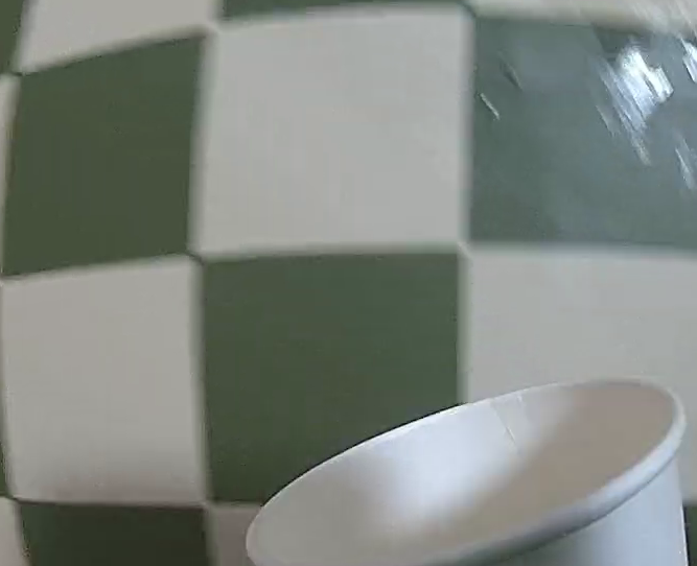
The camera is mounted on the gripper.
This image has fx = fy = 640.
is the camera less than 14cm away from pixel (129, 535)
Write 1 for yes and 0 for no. 0
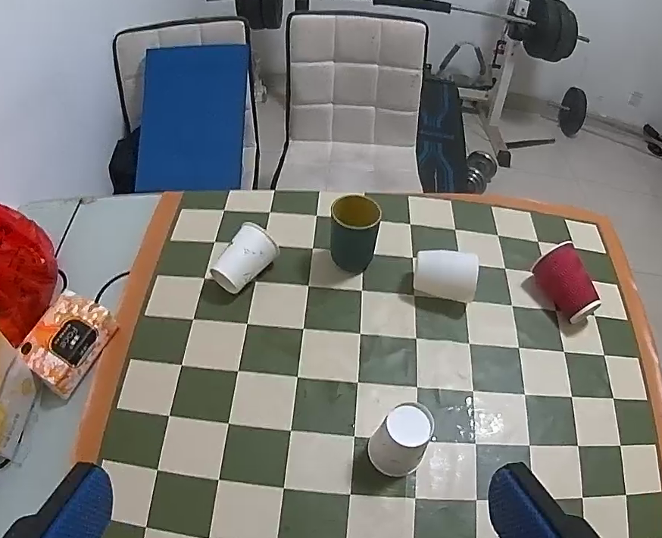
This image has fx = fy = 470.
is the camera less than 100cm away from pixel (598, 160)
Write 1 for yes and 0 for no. 0
